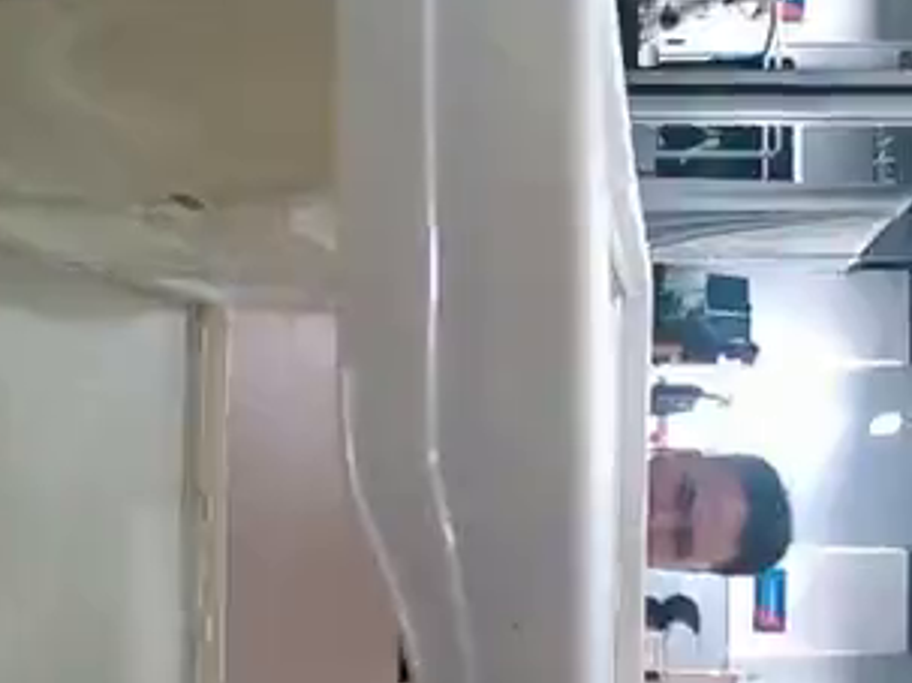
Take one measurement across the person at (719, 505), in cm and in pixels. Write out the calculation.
Real span ≈ 16.2 cm
Endpoints: (719, 455), (719, 573)
Span in pixels = 573 - 455 = 118 px
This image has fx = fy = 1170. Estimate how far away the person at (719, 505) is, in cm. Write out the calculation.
Depth = focal length · real span / span in pixels = 1170 · 16.2 / 118 = 160.6 cm
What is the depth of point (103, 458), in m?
0.45
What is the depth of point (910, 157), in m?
6.88
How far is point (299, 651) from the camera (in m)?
0.75
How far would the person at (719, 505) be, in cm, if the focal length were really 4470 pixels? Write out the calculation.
Depth = focal length · real span / span in pixels = 4470 · 16.2 / 118 = 613.7 cm
